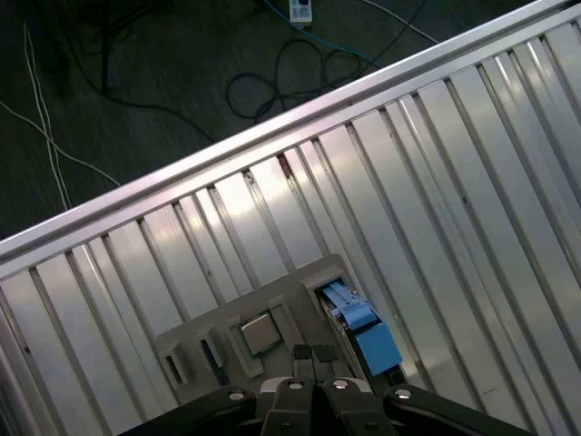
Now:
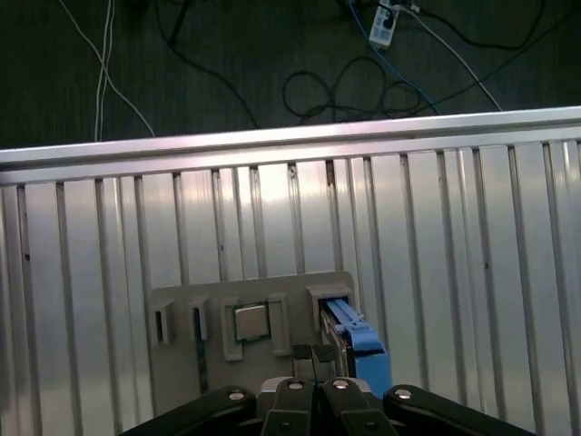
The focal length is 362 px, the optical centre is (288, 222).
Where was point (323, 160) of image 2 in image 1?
[274, 156]
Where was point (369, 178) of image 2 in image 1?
[324, 157]
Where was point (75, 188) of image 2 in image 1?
[49, 268]
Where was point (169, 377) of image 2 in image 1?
hidden
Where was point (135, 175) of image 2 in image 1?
[101, 235]
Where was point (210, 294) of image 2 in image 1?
[212, 322]
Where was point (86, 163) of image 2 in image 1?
[51, 240]
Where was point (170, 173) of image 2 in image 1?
[133, 220]
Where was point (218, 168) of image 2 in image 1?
[177, 200]
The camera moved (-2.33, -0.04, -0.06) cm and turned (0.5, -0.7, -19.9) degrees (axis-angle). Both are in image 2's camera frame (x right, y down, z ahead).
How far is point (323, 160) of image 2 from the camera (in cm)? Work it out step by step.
Same point in image 1: (274, 156)
Lens distortion: small
Corrected for the turn = (274, 156) rotated by (-0.5, 0.7, 19.9) degrees = (301, 159)
Disparity in x = 301 - 323 = -22 px
Pixels from centre = 301 - 288 = 13 px
Depth = (focal length * move right - pixels from centre * move ahead) / disparity = (362 * (-2.33) - 13 * (-0.06)) / (-22) = (-843.46 - (-0.78)) / (-22) = -842.68 / (-22) = 38.3 cm
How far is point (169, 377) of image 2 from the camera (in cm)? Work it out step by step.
Same point in image 1: hidden, so can't triangulate
Depth ~ 35.9 cm
